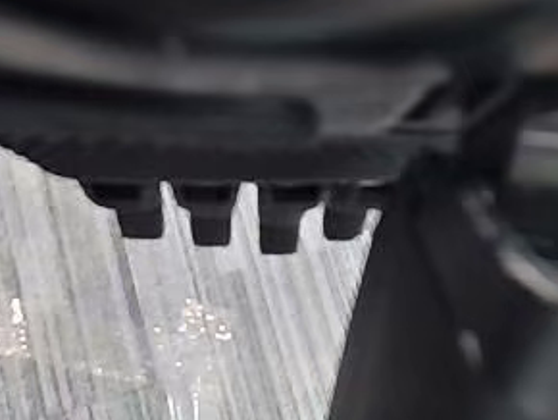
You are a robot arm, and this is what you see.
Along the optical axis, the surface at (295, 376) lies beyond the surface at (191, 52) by 534mm.
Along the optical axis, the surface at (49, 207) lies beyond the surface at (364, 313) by 530mm.
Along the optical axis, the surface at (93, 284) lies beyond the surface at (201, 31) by 518mm.
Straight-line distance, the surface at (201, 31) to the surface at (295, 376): 571mm.
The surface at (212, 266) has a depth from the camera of 612mm.
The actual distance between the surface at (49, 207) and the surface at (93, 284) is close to 96mm.
